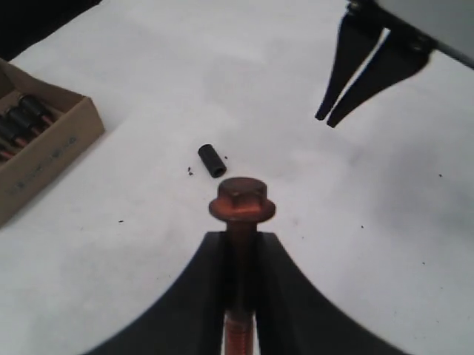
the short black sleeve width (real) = 1.8 centimetres
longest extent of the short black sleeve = 3.5 centimetres
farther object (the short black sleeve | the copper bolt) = the short black sleeve
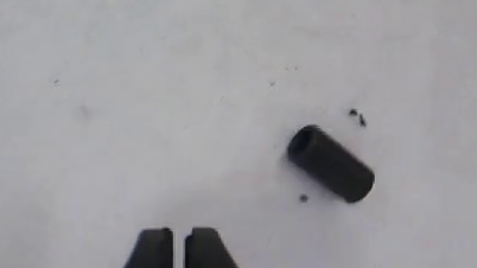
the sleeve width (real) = 1.9 centimetres
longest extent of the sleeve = 4.1 centimetres
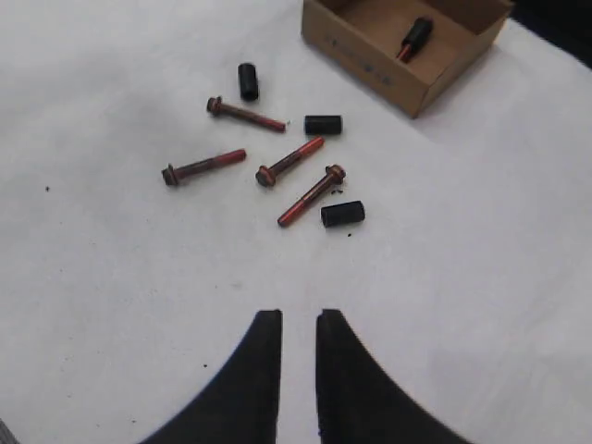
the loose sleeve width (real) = 1.9 centimetres
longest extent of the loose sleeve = 3.8 centimetres
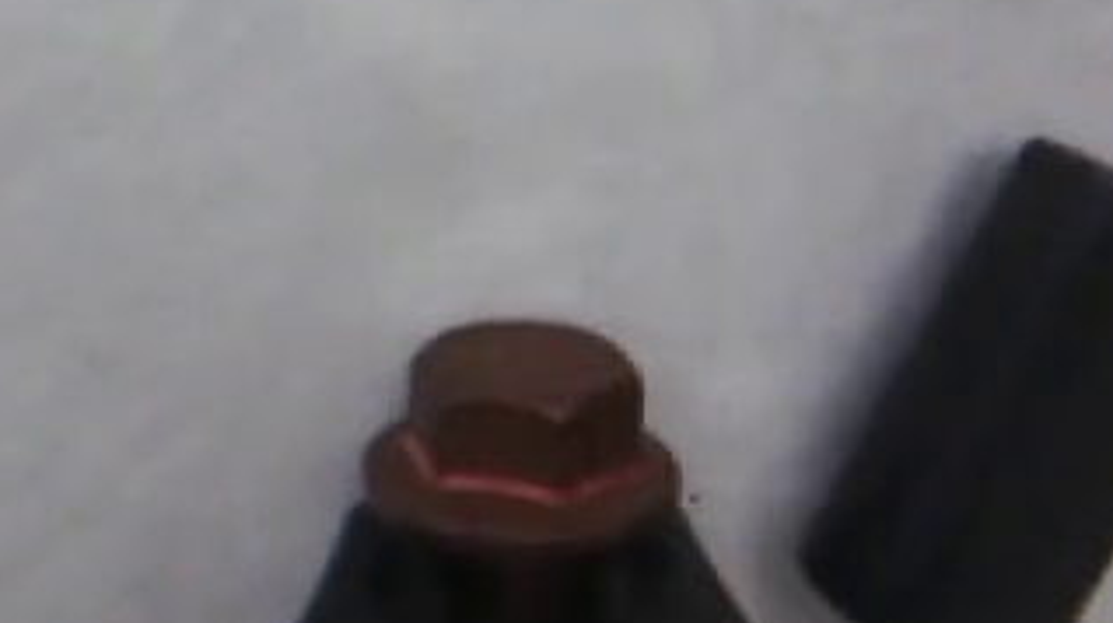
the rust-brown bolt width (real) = 1.9 centimetres
